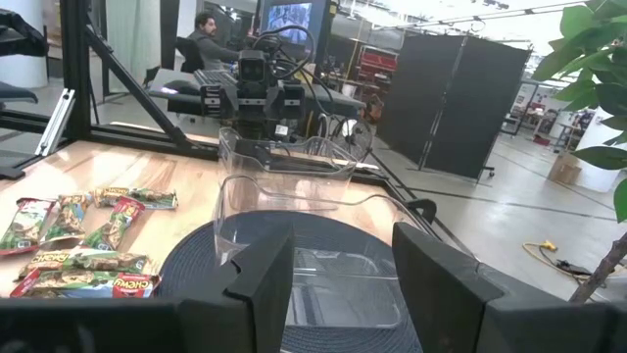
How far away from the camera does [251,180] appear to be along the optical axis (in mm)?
577

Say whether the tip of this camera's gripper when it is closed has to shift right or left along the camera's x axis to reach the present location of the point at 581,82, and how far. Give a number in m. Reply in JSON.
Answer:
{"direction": "right", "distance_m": 0.213}

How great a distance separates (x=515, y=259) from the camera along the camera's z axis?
2.63 m

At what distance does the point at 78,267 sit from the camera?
1.131 ft

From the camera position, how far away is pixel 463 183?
418.0 centimetres

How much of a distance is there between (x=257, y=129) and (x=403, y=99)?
4.33 m

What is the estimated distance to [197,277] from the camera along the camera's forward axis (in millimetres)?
395

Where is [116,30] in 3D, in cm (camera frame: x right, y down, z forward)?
(-240.2, -179.5, 382.0)

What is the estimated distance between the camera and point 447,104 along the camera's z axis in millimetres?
3970

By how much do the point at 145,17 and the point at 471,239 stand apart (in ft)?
14.84

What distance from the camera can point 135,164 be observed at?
65.3cm

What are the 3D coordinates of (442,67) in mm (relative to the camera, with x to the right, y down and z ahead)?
(1612, -1405, 3982)

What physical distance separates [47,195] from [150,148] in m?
0.27

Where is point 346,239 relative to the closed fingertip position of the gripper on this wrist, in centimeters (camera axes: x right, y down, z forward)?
(4.6, 8.8, 44.8)

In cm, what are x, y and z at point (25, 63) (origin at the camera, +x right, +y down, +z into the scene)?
(-304.9, -122.4, 333.6)

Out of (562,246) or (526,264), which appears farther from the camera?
(562,246)

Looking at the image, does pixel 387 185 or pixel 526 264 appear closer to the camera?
pixel 387 185

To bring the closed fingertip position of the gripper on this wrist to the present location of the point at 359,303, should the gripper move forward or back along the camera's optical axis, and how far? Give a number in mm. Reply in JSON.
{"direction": "forward", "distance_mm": 294}

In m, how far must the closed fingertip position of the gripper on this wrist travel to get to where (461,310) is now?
0.05

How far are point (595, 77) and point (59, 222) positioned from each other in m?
0.57

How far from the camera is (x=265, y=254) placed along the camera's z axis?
7.9 centimetres

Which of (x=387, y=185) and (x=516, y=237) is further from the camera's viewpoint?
(x=516, y=237)

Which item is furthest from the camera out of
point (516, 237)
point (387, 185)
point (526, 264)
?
point (516, 237)

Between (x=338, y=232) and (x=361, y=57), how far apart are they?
457.8cm

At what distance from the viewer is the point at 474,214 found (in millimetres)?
3341

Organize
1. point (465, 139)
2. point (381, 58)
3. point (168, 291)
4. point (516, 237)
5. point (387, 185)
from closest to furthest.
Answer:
point (168, 291) → point (387, 185) → point (516, 237) → point (465, 139) → point (381, 58)

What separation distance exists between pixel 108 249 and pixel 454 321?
434mm
